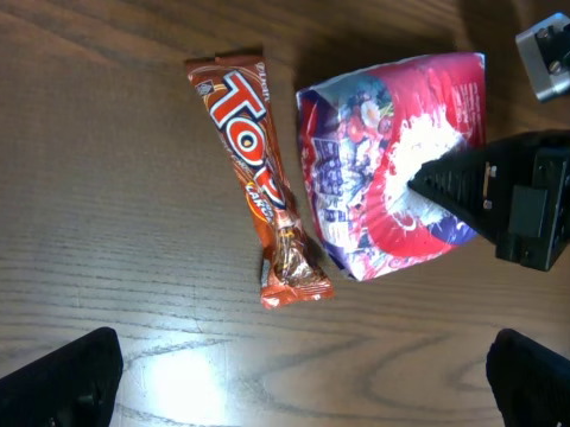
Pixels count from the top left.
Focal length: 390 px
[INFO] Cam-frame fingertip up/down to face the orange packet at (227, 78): up
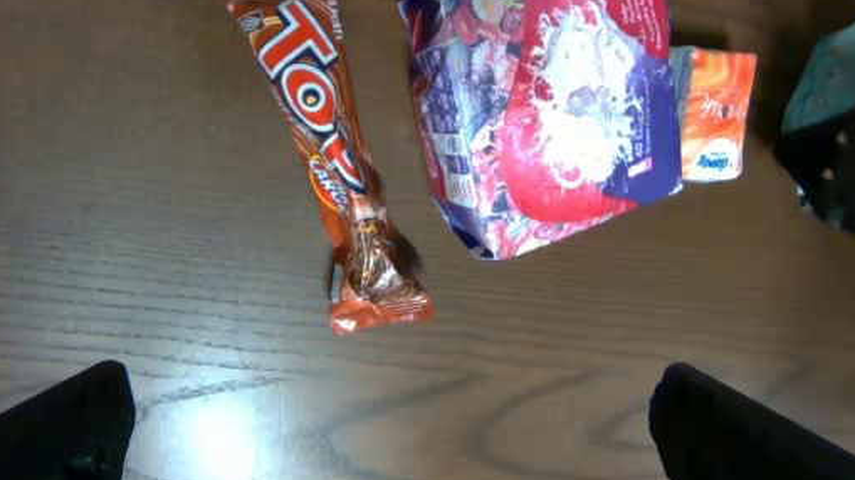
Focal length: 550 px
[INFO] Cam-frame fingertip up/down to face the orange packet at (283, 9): up
